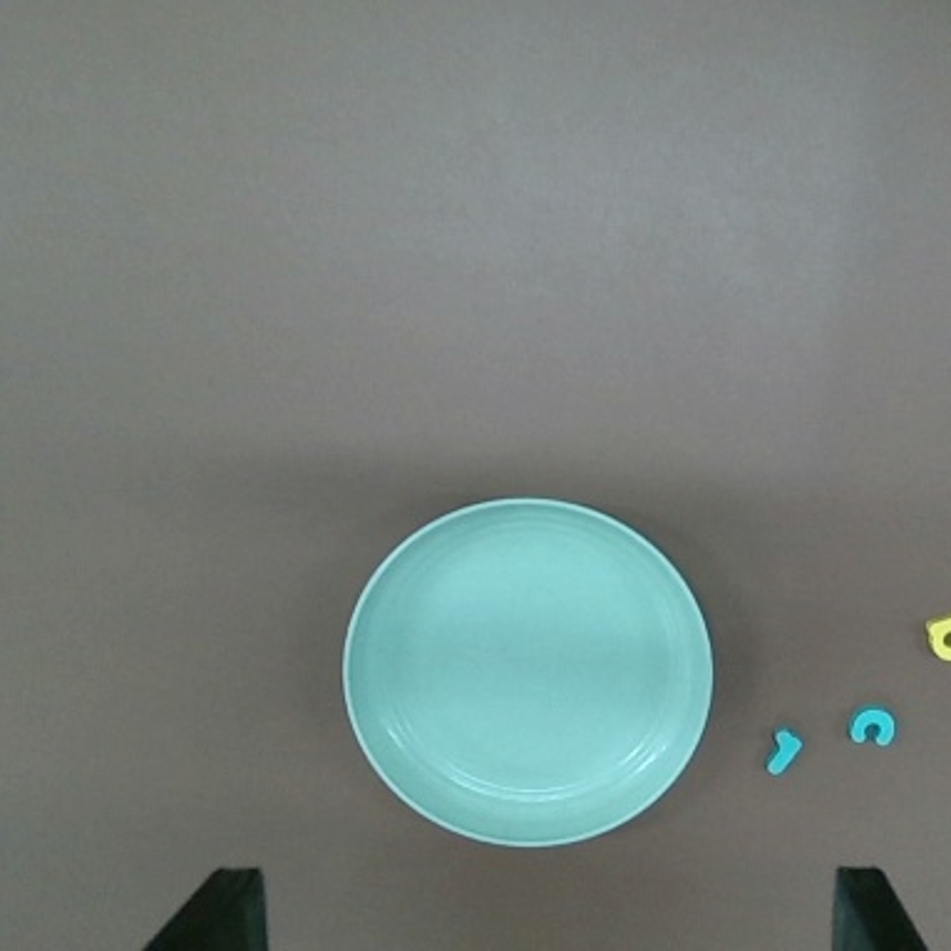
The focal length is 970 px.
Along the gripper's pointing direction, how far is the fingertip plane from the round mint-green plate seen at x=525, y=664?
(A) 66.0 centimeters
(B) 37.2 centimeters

(B) 37.2 centimeters

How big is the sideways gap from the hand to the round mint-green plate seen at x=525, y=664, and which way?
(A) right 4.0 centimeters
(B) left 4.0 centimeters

(B) left 4.0 centimeters

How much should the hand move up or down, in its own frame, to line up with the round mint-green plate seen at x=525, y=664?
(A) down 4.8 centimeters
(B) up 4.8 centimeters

(A) down 4.8 centimeters

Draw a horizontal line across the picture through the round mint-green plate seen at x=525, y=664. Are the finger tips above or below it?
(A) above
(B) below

(B) below

